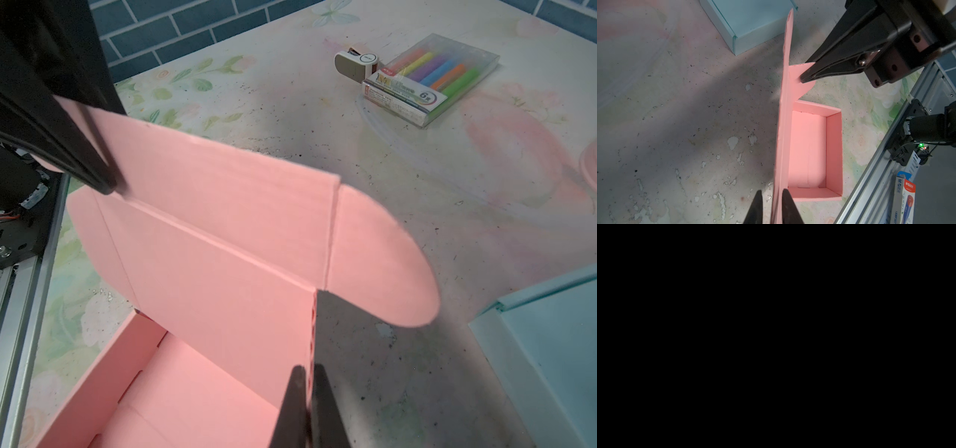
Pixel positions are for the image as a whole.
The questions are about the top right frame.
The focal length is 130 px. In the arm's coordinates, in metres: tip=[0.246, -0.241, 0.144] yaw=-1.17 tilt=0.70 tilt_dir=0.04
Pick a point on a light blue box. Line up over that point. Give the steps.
Light blue box: pixel (752, 23)
Where the gripper would land: (748, 168)
Error right in the image ≈ -0.006 m (as if seen from straight overhead; perspective puts the point's pixel right of the landing spot)
Error up in the image ≈ 0.231 m
Image right, in the arm's axes = (cos(yaw), sin(yaw)) = (cos(-1.17), sin(-1.17)) = (0.390, -0.921)
Image up, in the arm's axes = (-sin(yaw), cos(yaw)) = (0.921, 0.390)
Move = error right × image right + error up × image up = -0.006 × (0.390, -0.921) + 0.231 × (0.921, 0.390) = (0.210, 0.096) m
Target = tip + move = (0.246, -0.241) + (0.210, 0.096) = (0.456, -0.145) m
Length of the move = √(0.210² + 0.096²) = 0.231 m
Already lined up (within 0.02 m)? 0.231 ≥ 0.02, so no
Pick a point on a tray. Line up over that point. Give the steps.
Tray: pixel (808, 147)
Where the gripper would land: (748, 168)
Error right in the image ≈ 0.121 m
Error up in the image ≈ 0.032 m
Image right, in the arm's axes = (cos(yaw), sin(yaw)) = (cos(-1.17), sin(-1.17)) = (0.390, -0.921)
Image up, in the arm's axes = (-sin(yaw), cos(yaw)) = (0.921, 0.390)
Move = error right × image right + error up × image up = 0.121 × (0.390, -0.921) + 0.032 × (0.921, 0.390) = (0.077, -0.099) m
Target = tip + move = (0.246, -0.241) + (0.077, -0.099) = (0.323, -0.340) m
Length of the move = √(0.077² + (-0.099)²) = 0.125 m
Already lined up (within 0.02 m)? 0.125 ≥ 0.02, so no
